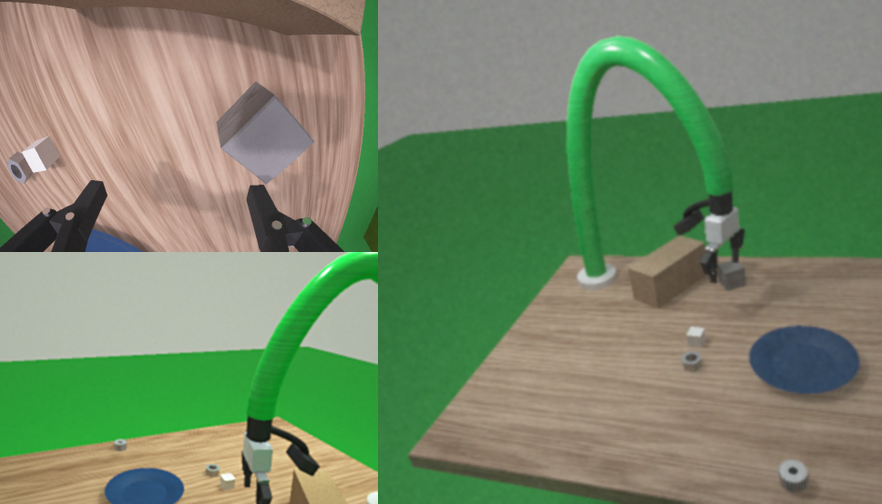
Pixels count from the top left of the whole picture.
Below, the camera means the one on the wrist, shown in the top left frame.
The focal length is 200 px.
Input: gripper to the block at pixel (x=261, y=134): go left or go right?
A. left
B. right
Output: B.
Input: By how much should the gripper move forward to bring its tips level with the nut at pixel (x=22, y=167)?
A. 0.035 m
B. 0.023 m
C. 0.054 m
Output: C.
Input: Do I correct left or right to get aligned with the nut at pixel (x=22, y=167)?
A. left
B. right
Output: A.
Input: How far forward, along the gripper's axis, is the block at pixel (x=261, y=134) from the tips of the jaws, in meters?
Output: 0.020 m
